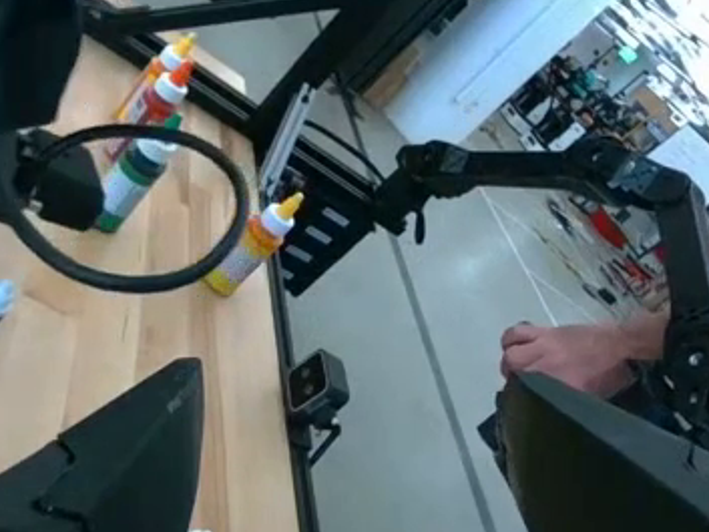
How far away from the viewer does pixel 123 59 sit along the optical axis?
0.697m

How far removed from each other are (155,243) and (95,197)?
0.642 ft

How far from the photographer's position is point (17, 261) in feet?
1.372

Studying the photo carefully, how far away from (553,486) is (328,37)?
744 mm

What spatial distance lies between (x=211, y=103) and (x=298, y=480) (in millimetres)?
469

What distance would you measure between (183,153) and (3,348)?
327 millimetres

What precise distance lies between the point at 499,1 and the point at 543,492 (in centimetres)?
385.6

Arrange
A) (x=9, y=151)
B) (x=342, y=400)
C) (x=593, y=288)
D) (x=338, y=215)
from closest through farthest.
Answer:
(x=9, y=151)
(x=342, y=400)
(x=338, y=215)
(x=593, y=288)

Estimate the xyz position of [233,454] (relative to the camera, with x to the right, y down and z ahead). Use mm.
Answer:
(-83, 130, 439)

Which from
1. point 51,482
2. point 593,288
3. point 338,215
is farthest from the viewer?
point 593,288

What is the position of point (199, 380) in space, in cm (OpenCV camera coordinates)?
(-2.4, 1.8, 10.0)

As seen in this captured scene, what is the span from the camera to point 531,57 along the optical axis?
3645 mm

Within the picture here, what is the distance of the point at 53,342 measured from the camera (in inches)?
15.61

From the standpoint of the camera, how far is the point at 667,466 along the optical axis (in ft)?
0.242

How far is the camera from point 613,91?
4823mm

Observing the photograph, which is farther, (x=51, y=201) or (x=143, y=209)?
(x=143, y=209)

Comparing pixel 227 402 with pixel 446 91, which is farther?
pixel 446 91

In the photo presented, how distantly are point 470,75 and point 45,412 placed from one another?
3.642 metres

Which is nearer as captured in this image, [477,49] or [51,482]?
[51,482]

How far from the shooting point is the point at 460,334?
2.823m

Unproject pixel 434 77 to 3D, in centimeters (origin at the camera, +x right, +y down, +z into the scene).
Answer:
(44.4, -107.0, 376.2)

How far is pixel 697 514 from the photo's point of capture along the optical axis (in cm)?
6.5

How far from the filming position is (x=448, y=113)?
3.820 m
